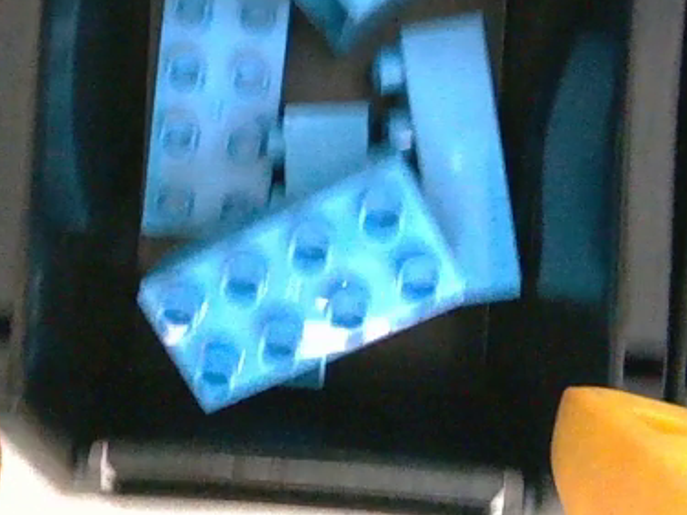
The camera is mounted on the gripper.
Ranked by vertical place in the image, with rank 1 nearest the top edge, which of the long blue lego seen at (345,266) or the blue brick seen at (438,65) has the lower-numbered rank?
Answer: the blue brick
If you cropped rows off the bottom of the photo one at a time, which of the long blue lego seen at (345,266) or the blue brick seen at (438,65) would disappear first?
Answer: the long blue lego
